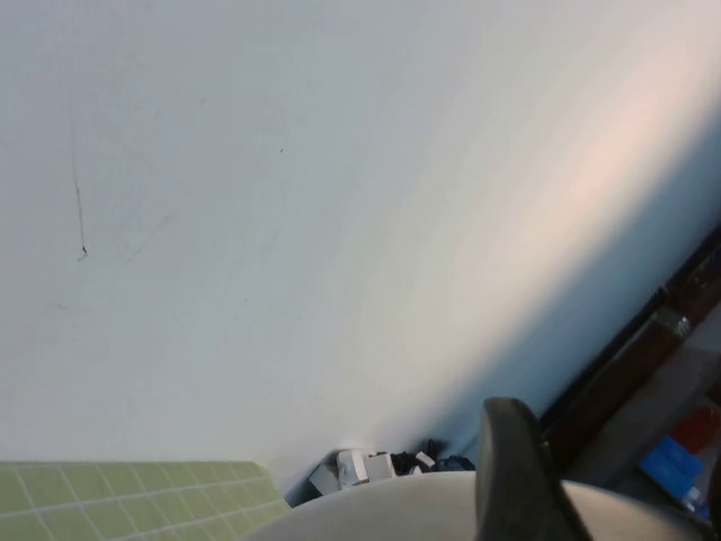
Question: What's the depth to the point at (466,82)?
A) 52.9 centimetres
B) 104.6 centimetres
C) 26.8 centimetres
Answer: A)

Question: What's the distance from my viewpoint to the point at (312,28)?
A) 79.8 centimetres
B) 159.4 centimetres
C) 39.9 centimetres
Answer: C)

Question: Where along the depth axis is the point at (169,304), counting from the camera?
A) 45.8 centimetres
B) 24.5 centimetres
Answer: A)

Question: how far apart the point at (312,28) and the point at (335,221)
A) 10.1 centimetres
B) 16.0 centimetres
Answer: B)

Question: Is it the case that the point at (383,170) is closer to the camera than the point at (276,179)?
A) Yes
B) No
Answer: B)

Question: So how far away from us is the point at (501,37) in this picture?
A) 52.6 centimetres
B) 30.4 centimetres
C) 90.9 centimetres
Answer: A)

Question: distance from camera to the point at (335,221)?
A) 28.8 centimetres
B) 52.2 centimetres
C) 94.7 centimetres
Answer: B)

Question: Between the point at (466,82) and the point at (501,37), how far is it?
A) 4.2 centimetres
B) 2.6 centimetres
C) 7.0 centimetres
D) 11.5 centimetres
Answer: A)

